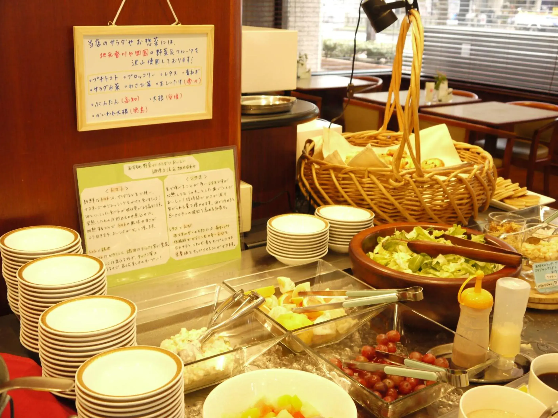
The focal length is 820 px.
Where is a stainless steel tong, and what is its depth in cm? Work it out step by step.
Position in the image: (360, 298)
Opposite edges: (292, 310), (422, 292)
Size in pixels = √((422 − 292)² + (310 − 292)²) = 131 px
Actual size ≈ 25.8 cm
Distance from the camera = focal length × actual size / size in pixels = 820 × 25.8 / 131 = 161.5 cm
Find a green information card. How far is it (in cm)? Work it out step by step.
Position in the image: (160, 213)
Opposite edges: (82, 224), (238, 202)
Size in pixels = √((238 − 82)² + (224 − 202)²) = 158 px
Actual size ≈ 34.4 cm
Distance from the camera = focal length × actual size / size in pixels = 820 × 34.4 / 158 = 178.5 cm
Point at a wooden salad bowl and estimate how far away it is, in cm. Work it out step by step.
Position in the image: (432, 286)
Opposite edges: (349, 252), (492, 294)
Size in pixels = √((492 − 349)² + (294 − 252)²) = 149 px
Actual size ≈ 30.8 cm
Distance from the camera = focal length × actual size / size in pixels = 820 × 30.8 / 149 = 169.5 cm
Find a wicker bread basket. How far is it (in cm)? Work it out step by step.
Position in the image: (398, 182)
Opposite edges: (304, 147), (495, 180)
Size in pixels = √((495 − 304)² + (180 − 147)²) = 194 px
Actual size ≈ 48.2 cm
Distance from the camera = focal length × actual size / size in pixels = 820 × 48.2 / 194 = 203.7 cm
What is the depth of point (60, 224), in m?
1.723
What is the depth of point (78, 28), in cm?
160.6
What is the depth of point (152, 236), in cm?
178.7
